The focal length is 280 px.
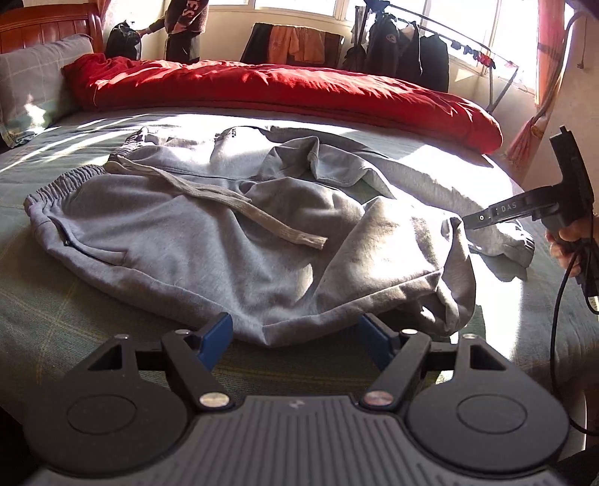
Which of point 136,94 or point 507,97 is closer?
point 136,94

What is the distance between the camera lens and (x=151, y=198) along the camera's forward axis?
31.0 cm

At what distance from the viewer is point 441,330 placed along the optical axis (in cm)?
20.1

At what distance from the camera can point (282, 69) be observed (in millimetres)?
858

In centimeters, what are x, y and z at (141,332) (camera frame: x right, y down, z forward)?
(-12.2, 6.3, 19.1)

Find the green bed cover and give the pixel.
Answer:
[56, 322]

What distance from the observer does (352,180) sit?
0.419m

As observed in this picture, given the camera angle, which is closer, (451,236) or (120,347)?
(120,347)

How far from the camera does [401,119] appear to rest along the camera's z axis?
81.1 cm

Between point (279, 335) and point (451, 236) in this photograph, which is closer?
point (279, 335)

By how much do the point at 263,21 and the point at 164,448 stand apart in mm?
2605

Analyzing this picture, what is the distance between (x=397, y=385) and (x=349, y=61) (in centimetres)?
220.4

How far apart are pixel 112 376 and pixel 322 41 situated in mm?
2006

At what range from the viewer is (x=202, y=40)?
175.2cm

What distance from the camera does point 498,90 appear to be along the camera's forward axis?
172.0 centimetres

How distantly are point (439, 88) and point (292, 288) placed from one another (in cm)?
216.7

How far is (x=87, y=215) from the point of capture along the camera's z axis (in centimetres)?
27.5

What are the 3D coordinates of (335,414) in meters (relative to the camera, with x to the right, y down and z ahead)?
(0.009, 0.036, 0.054)
